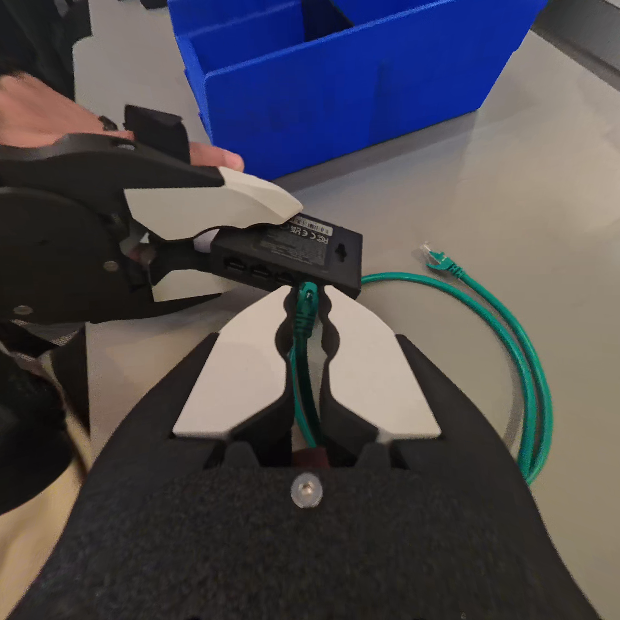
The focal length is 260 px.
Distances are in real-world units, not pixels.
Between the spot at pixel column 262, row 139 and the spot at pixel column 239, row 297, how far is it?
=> 13.7 centimeters
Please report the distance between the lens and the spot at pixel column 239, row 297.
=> 22.2 centimeters
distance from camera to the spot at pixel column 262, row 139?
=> 22.2 centimeters
